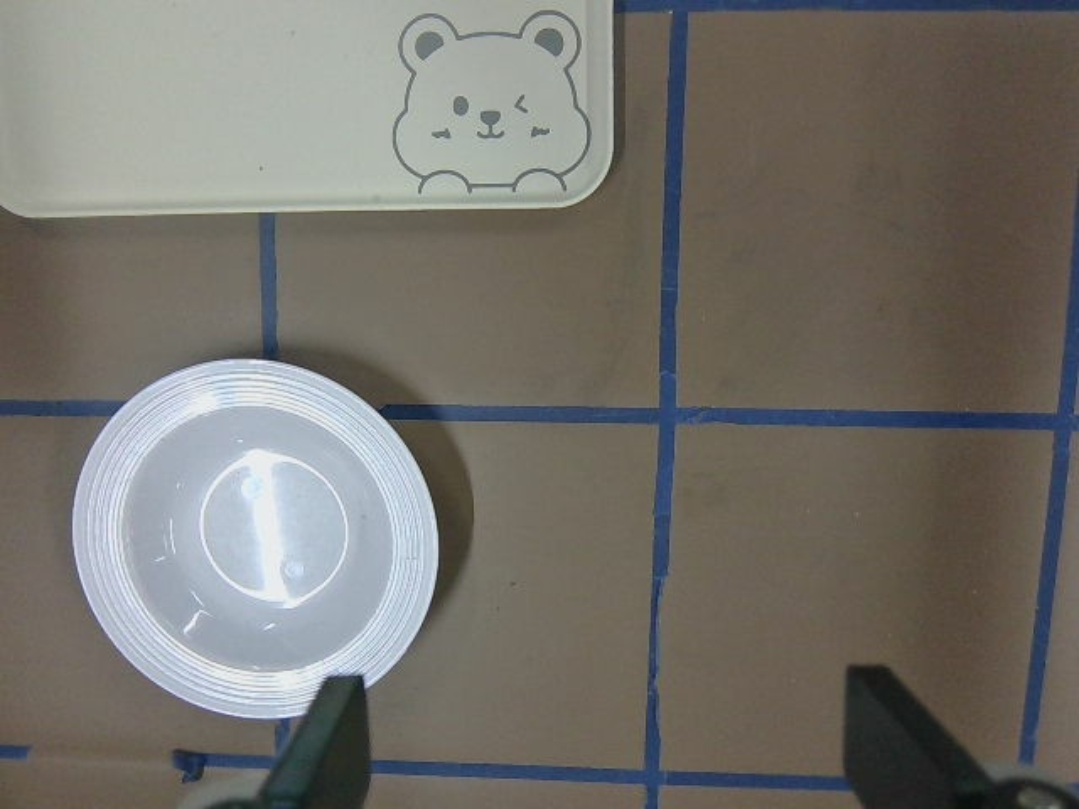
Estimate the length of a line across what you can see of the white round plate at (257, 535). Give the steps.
Physical span ≈ 22.2 cm
Edges: (89, 604), (419, 469)
Span in pixels = √((419 − 89)² + (604 − 469)²) = 357 px
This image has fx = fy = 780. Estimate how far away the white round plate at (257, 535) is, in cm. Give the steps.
Distance from the camera = focal length × physical span ÷ span in pixels = 780 × 22.2 ÷ 357 = 48.5 cm
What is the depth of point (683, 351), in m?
0.47
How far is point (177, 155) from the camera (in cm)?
46.9
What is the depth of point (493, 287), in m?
0.47
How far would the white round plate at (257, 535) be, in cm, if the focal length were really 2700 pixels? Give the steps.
Distance from the camera = focal length × physical span ÷ span in pixels = 2700 × 22.2 ÷ 357 = 167.9 cm
